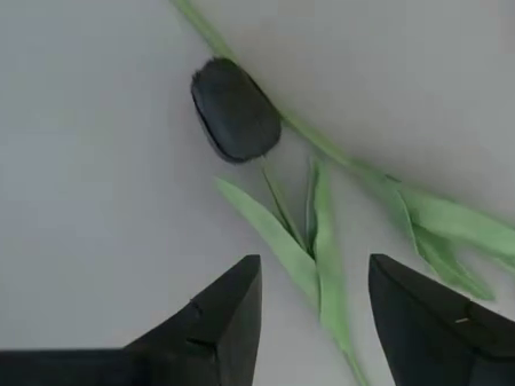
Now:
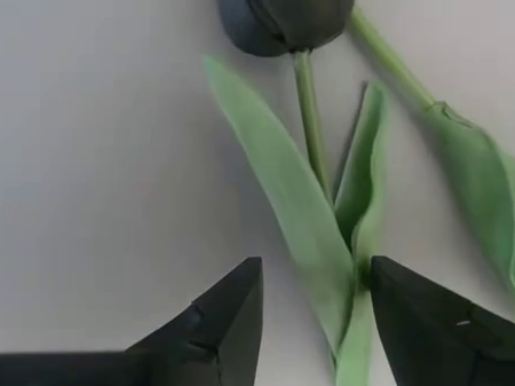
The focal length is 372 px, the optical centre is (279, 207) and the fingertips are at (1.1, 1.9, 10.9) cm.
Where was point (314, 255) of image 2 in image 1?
[296, 267]
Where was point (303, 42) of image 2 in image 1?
[263, 150]
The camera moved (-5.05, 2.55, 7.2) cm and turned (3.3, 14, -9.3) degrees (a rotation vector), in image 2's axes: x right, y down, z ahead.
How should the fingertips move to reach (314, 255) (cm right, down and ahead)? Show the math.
Same point in image 1: (296, 267)
Lens distortion: small
With the camera's turn undone = (296, 267) rotated by (-3.3, -14, 9.3) degrees = (192, 285)
Disparity in x = 192 - 314 = -122 px
Pixels from centre = 192 - 279 = -87 px
Depth = (focal length * move right - pixels from centre * move ahead) / disparity = (372 * (-5.05) - (-87) * 7.2) / (-122) = (-1878.6 - (-626.4)) / (-122) = -1252.2 / (-122) = 10.3 cm
Right of the camera = (x - centre x) * depth / focal length = (314 - 279) * 10.3 / 372 = 1.0 cm
Down from the camera = (y - centre y) * depth / focal length = (255 - 207) * 10.3 / 372 = 1.3 cm
Offset = (right, down, depth) - fingertips = (1.0, 1.3, 10.3) - (1.1, 1.9, 10.9) = (-0.1, -0.6, -0.6) cm
If I closed now, would that point be between the fingertips? yes
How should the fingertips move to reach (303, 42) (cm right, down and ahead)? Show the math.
Same point in image 1: (263, 150)
Lens distortion: small
With the camera's turn undone = (263, 150) rotated by (-3.3, -14, 9.3) degrees = (178, 161)
Disparity in x = 178 - 303 = -125 px
Pixels from centre = 178 - 279 = -101 px
Depth = (focal length * move right - pixels from centre * move ahead) / disparity = (372 * (-5.05) - (-101) * 7.2) / (-125) = (-1878.6 - (-727.2)) / (-125) = -1151.4 / (-125) = 9.2 cm
Right of the camera = (x - centre x) * depth / focal length = (303 - 279) * 9.2 / 372 = 0.6 cm
Down from the camera = (y - centre y) * depth / focal length = (42 - 207) * 9.2 / 372 = -4.1 cm
Offset = (right, down, depth) - fingertips = (0.6, -4.1, 9.2) - (1.1, 1.9, 10.9) = (-0.5, -6.0, -1.7) cm
If I closed now, would that point be between the fingertips? no
